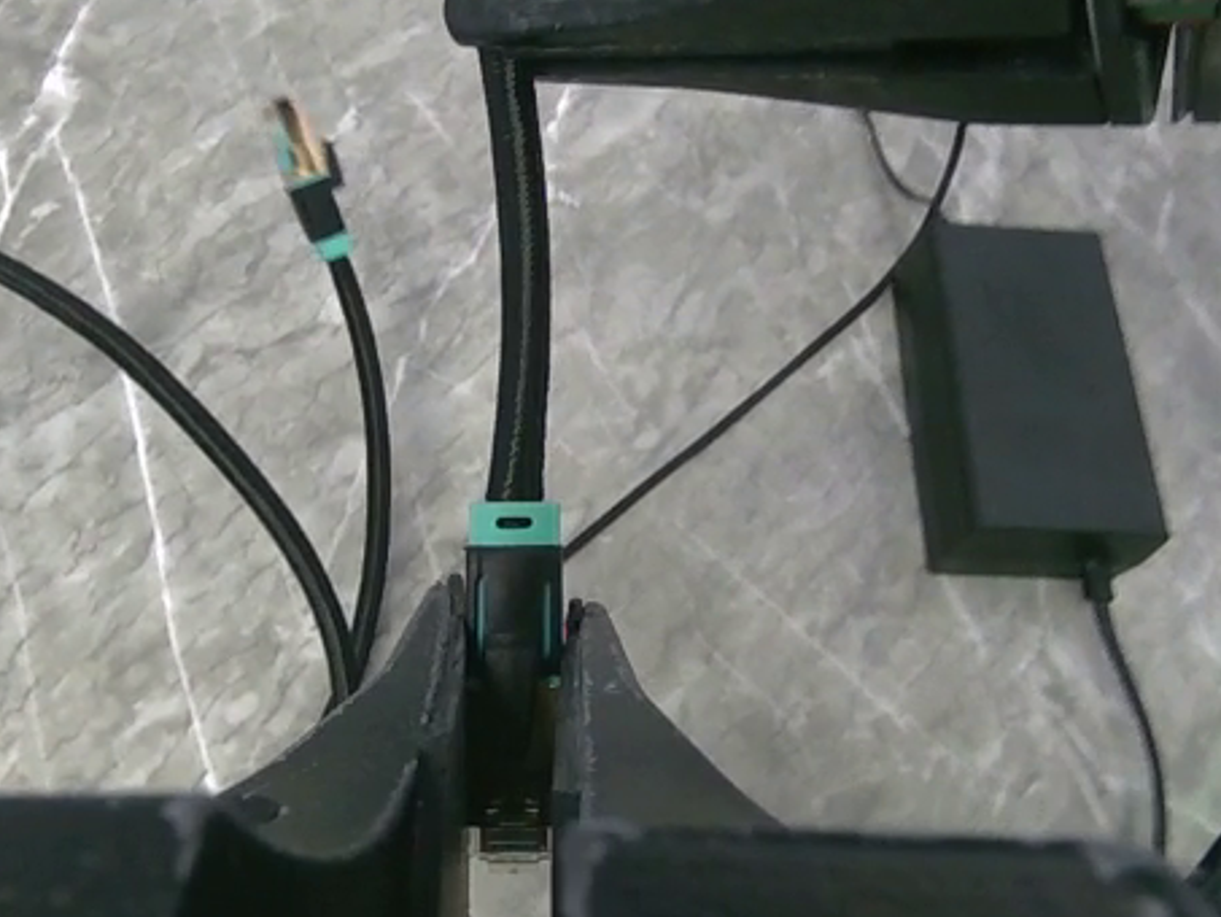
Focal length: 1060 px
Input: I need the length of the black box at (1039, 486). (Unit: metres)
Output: It measures roughly 0.106 m.
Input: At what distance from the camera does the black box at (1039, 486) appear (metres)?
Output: It's roughly 0.290 m from the lens.
